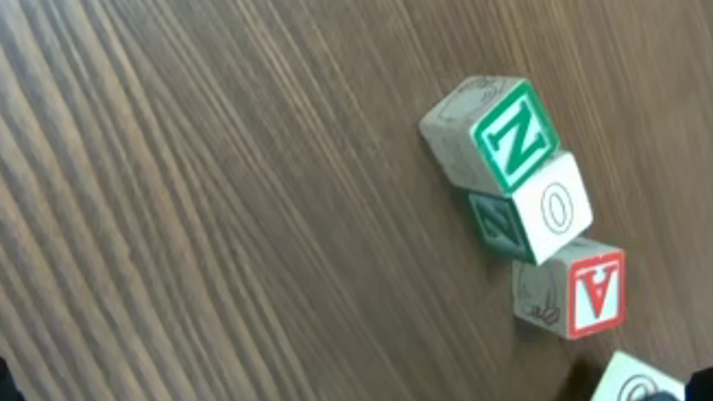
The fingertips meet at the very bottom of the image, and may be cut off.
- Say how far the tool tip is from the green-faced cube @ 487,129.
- 14.4cm
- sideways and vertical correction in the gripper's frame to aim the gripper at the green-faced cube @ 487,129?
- right by 4.0cm, down by 2.4cm
